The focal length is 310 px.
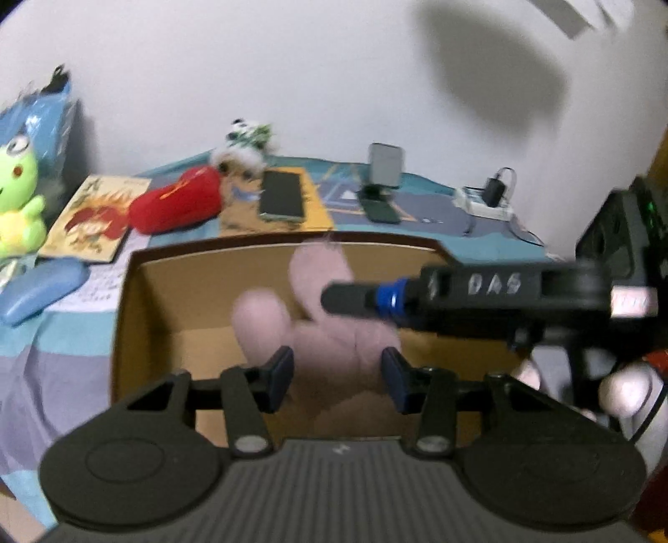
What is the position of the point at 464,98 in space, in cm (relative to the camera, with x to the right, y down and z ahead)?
(26.6, -39.6, 56.9)

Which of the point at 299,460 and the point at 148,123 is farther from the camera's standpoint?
the point at 148,123

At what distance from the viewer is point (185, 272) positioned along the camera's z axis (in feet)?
0.79

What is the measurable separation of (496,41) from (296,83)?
45.0 centimetres

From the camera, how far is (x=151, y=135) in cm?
46.7

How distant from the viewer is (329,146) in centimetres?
59.9

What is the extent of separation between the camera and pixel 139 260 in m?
0.21

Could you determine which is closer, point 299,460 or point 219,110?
point 299,460

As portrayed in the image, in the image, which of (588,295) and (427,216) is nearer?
(588,295)

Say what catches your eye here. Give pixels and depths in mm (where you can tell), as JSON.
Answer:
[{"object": "patterned bedspread", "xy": [50, 359]}, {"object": "cardboard box", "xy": [138, 334], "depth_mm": 199}]

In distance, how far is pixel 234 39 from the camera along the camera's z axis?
0.39 m

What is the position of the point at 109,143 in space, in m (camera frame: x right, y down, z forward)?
(-0.464, -0.265, 0.438)

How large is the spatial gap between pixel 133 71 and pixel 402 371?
0.62 metres

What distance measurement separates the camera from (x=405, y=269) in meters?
0.35

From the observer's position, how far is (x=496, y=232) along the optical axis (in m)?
0.64

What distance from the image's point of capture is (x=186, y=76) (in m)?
0.41

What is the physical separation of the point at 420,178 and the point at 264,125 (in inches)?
14.97

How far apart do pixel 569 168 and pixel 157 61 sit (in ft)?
3.74
